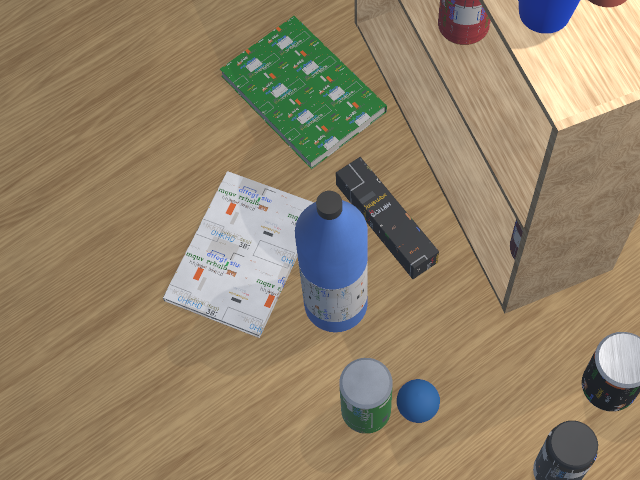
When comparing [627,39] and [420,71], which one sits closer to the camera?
[627,39]

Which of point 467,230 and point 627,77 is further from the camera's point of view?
point 467,230

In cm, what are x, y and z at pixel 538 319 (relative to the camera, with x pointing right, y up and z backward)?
(29.8, -10.9, -161.0)

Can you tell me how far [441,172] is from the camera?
5.573ft

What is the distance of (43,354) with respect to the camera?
1.616m

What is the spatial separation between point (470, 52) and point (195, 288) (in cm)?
49.5

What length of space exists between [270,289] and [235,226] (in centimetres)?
11.0

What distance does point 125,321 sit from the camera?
1631mm

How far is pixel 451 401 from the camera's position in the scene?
5.140ft

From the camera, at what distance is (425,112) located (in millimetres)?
1741

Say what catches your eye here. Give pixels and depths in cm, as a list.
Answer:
- ball (418, 401): 151.1 cm

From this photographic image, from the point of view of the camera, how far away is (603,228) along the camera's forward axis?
1.470 metres

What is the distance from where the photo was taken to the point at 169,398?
158.3cm

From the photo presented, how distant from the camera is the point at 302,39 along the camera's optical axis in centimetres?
179.1

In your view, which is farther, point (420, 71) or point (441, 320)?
point (420, 71)

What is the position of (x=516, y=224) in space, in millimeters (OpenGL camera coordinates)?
(261, 21, -1568)

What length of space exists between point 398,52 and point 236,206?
13.81 inches

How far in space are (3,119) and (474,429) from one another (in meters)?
0.835
